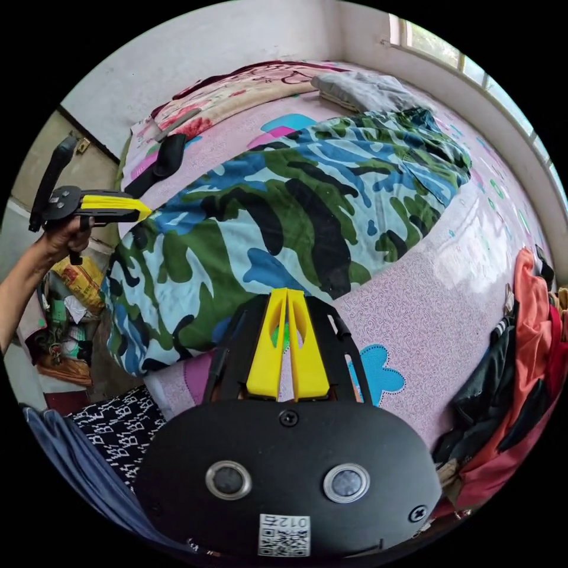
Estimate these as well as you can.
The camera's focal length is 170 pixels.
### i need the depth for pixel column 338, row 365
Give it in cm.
6.7 cm.

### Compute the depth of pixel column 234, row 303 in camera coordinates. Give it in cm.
24.2 cm.

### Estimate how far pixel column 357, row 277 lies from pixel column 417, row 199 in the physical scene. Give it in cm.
19.0 cm.

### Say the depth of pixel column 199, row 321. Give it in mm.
237 mm.

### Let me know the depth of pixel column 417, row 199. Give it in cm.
21.1 cm.

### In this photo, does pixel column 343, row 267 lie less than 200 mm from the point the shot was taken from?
Nope.

